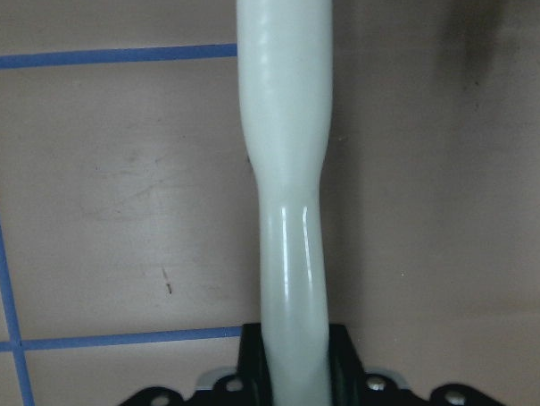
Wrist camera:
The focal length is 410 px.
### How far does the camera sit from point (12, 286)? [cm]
Its depth is about 35.4 cm.

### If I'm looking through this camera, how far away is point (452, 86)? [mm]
336 mm or so.

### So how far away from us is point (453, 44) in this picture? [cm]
Around 33.0 cm.

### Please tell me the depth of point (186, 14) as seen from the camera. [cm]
Roughly 31.7 cm from the viewpoint.

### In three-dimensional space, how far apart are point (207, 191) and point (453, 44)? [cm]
roughly 23.1 cm

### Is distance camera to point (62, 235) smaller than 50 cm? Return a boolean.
True

